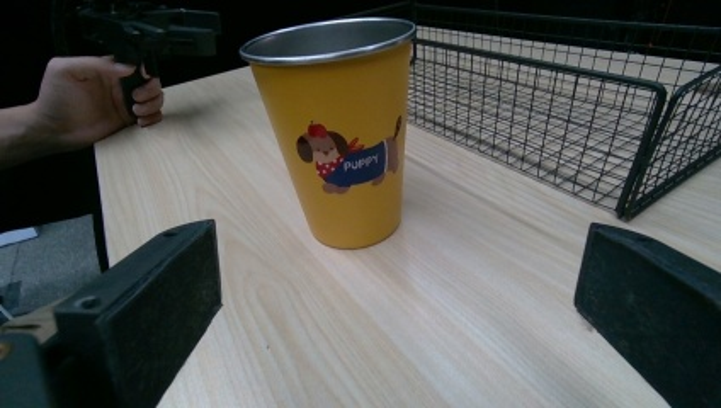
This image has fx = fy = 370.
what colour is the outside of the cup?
mustard yellow

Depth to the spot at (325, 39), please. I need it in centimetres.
21.6 centimeters

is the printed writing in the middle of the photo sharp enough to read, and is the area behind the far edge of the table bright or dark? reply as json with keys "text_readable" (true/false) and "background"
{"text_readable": true, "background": "dark"}

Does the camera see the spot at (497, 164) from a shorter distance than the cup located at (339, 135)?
No

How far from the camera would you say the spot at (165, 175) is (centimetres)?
32.1 centimeters

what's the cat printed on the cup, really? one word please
dog

